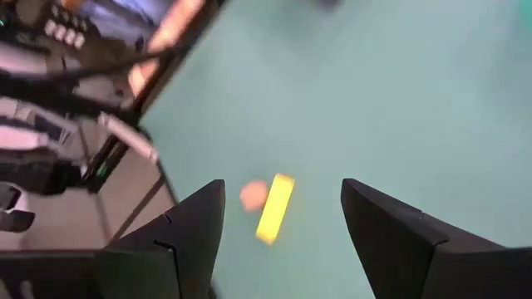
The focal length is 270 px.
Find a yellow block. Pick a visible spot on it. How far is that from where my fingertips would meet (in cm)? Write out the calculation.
Where the fingertips would meet: at (291, 194), depth ≈ 10.9 cm
Yellow block: at (281, 188), depth ≈ 40.1 cm
Ahead = object depth − fingertip depth = 40.1 − 10.9 = 29.2 cm
Right of the fingertips ≈ 1.4 cm
Down from the fingertips ≈ 4.0 cm
Distance = √(ahead² + right² + down²) = √(29.2² + 1.4² + 4.0²) = 29.5 cm
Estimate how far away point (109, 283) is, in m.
0.04
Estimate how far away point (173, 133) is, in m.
0.59
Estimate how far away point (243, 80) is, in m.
0.50
